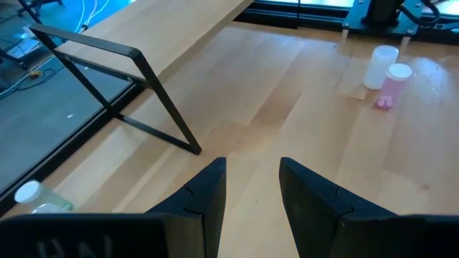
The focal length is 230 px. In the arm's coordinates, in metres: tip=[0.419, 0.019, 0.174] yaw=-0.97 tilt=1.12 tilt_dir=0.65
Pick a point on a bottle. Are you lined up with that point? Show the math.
Bottle: pixel (34, 196)
Spot straight below the gripper: below the picture
Error right in the picture: about -0.259 m
Error up in the picture: about 0.071 m
Picture right, in the arm's axes = (cos(yaw), sin(yaw)) = (cos(-0.97), sin(-0.97)) = (0.565, -0.825)
Picture up, in the arm's axes = (-sin(yaw), cos(yaw)) = (0.825, 0.565)
Move = error right * picture right + error up * picture up = -0.259 * (0.565, -0.825) + 0.071 * (0.825, 0.565) = (-0.088, 0.254) m
Goal = tip + move = (0.419, 0.019) + (-0.088, 0.254) = (0.331, 0.273) m
Length of the move = sqrt((-0.088)^2 + 0.254^2) = 0.269 m
Lined up (within 0.02 m)? 0.269 >= 0.02, so no
